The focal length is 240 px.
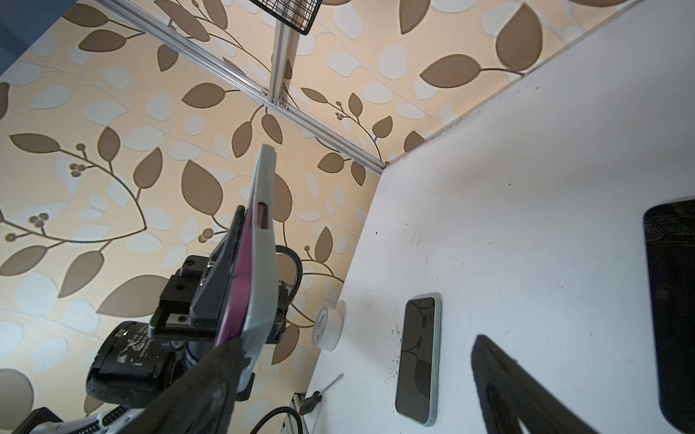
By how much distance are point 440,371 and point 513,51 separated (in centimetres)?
49.3

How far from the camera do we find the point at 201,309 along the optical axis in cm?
18.2

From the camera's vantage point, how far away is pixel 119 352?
0.707 ft

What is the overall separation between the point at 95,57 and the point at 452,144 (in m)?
0.934

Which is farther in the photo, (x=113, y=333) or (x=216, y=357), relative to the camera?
(x=113, y=333)

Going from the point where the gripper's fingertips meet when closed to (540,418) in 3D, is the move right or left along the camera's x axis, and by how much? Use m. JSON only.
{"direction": "right", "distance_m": 0.046}

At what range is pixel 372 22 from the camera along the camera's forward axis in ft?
1.524

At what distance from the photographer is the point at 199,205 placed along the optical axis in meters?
0.685

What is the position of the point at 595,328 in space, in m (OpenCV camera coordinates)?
(0.201, 0.093, 0.205)

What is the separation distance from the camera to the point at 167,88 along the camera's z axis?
695 mm

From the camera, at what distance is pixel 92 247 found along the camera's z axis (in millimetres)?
586

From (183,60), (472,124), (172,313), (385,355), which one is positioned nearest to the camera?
(172,313)

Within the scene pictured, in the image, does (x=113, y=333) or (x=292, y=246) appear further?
(x=292, y=246)

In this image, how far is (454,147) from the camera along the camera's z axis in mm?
513

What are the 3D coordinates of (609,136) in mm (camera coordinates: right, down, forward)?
(268, -74, 257)

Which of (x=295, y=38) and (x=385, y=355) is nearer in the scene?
(x=385, y=355)

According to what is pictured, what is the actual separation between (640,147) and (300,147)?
766 millimetres

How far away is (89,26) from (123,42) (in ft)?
0.236

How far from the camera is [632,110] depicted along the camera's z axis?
249mm

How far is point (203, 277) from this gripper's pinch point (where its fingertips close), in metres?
0.162

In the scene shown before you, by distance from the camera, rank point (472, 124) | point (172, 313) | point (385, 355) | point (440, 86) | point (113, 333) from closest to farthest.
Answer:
point (172, 313)
point (113, 333)
point (385, 355)
point (472, 124)
point (440, 86)

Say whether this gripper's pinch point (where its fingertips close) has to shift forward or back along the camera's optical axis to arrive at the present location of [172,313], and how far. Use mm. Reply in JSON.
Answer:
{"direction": "forward", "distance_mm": 102}

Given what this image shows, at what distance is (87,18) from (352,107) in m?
0.733

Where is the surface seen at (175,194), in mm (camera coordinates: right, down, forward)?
(-496, -44, 667)

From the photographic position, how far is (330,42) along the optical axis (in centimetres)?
53.6

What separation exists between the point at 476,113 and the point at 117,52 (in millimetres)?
934

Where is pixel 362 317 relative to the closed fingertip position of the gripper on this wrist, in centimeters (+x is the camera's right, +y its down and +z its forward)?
(1.6, 17.6, 45.9)
